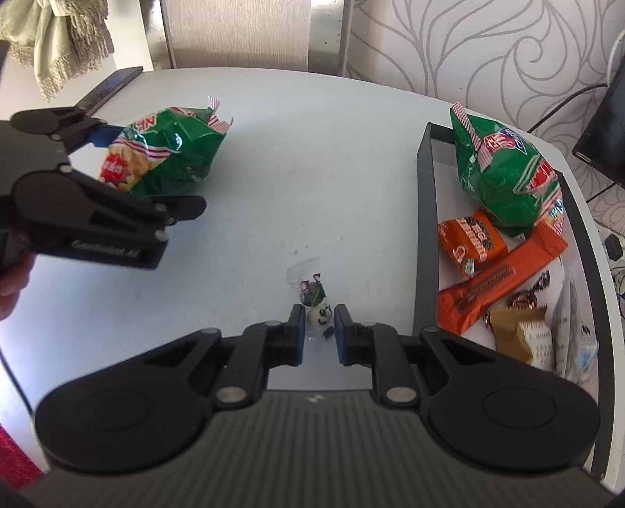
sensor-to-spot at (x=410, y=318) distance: 17.9 centimeters
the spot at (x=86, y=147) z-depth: 27.0 centimeters
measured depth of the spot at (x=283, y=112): 30.3 centimeters
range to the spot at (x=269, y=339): 8.7 centimeters
